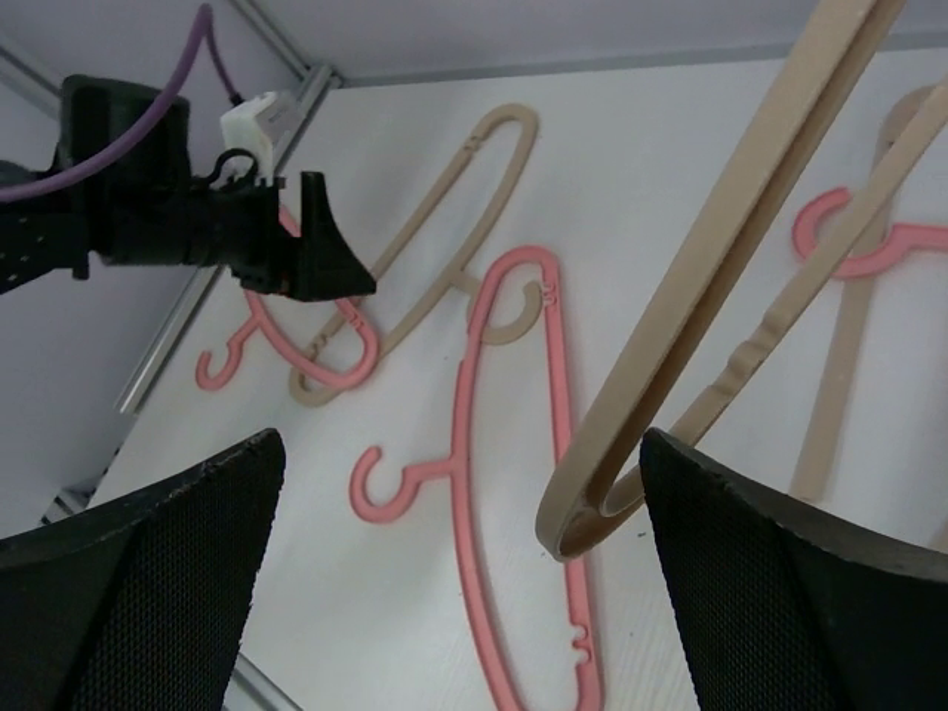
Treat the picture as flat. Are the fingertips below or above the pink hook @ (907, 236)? below
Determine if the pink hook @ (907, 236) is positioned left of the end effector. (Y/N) N
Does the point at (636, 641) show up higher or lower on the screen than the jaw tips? lower
